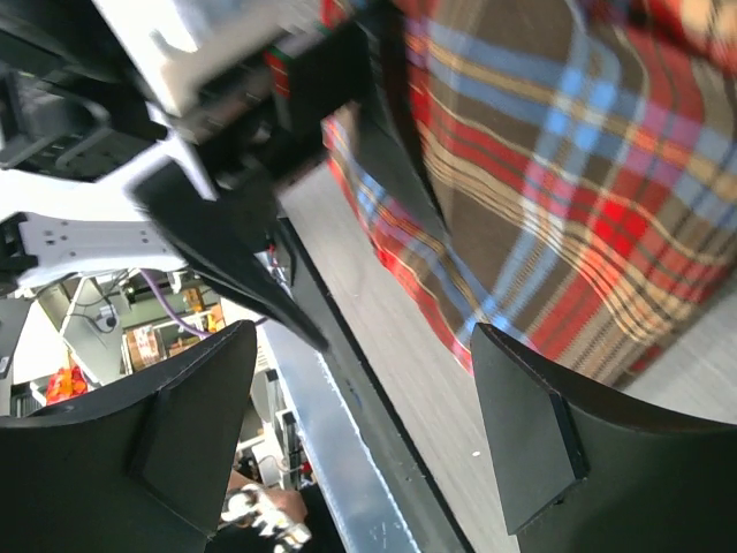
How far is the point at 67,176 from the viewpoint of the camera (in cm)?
27.4

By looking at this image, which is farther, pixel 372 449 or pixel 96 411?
pixel 372 449

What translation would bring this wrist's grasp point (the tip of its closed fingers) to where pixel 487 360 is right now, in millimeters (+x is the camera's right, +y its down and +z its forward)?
(36, 6, -20)

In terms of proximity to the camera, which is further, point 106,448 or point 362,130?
point 362,130

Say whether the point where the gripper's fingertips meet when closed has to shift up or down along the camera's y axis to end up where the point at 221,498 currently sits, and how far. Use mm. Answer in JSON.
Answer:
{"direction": "down", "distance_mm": 39}

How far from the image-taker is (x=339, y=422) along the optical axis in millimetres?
644

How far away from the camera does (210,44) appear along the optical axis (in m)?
0.169

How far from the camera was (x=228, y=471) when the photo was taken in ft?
0.398

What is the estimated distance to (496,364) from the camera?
120mm

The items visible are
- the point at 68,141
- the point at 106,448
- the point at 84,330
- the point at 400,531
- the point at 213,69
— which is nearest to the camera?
the point at 106,448

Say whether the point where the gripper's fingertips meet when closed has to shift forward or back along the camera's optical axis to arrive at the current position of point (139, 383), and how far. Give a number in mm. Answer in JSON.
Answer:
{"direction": "back", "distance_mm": 59}

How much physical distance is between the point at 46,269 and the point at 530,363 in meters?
0.489

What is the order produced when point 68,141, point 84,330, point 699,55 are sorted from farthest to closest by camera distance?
point 84,330 → point 68,141 → point 699,55

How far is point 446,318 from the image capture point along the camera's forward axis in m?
0.262

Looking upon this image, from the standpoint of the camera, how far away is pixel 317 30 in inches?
7.50

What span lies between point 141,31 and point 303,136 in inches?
3.37

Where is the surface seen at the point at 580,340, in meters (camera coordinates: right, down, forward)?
(0.088, 0.027, 0.187)

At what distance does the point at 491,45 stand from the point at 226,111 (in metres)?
0.111

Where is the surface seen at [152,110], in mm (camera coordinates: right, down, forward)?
(-127, -96, 260)

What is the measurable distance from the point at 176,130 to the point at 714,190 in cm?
19.4

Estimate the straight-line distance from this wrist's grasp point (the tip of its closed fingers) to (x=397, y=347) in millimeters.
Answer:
254

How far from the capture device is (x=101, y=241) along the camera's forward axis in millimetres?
489

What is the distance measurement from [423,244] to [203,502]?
19.5cm

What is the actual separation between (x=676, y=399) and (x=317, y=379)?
0.567 metres

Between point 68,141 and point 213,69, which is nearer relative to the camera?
point 213,69

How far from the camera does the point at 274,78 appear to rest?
0.638ft

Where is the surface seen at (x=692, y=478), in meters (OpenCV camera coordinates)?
(0.038, 0.024, 0.052)
